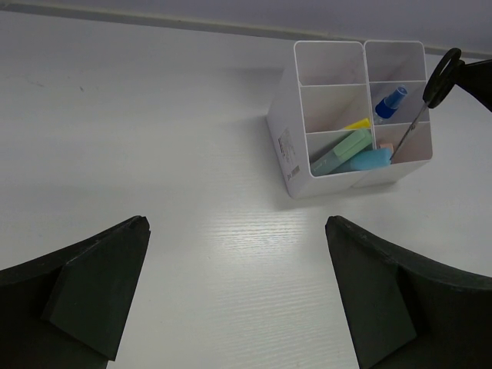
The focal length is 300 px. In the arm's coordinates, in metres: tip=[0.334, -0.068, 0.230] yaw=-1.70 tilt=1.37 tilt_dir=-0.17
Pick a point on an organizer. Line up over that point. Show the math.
Organizer: pixel (337, 73)
Where the gripper would land: (202, 290)
Error right in the picture ≈ 0.156 m
Error up in the picture ≈ 0.271 m
Picture right, in the arm's axes = (cos(yaw), sin(yaw)) = (cos(-1.70), sin(-1.70)) = (-0.129, -0.992)
Picture up, in the arm's axes = (-sin(yaw), cos(yaw)) = (0.992, -0.129)
Move = error right × picture right + error up × picture up = 0.156 × (-0.129, -0.992) + 0.271 × (0.992, -0.129) = (0.249, -0.190) m
Target = tip + move = (0.334, -0.068) + (0.249, -0.190) = (0.583, -0.258) m
Length of the move = √(0.249² + (-0.190)²) = 0.313 m
Lined up before the move (within 0.02 m)? 0.313 ≥ 0.02, so no
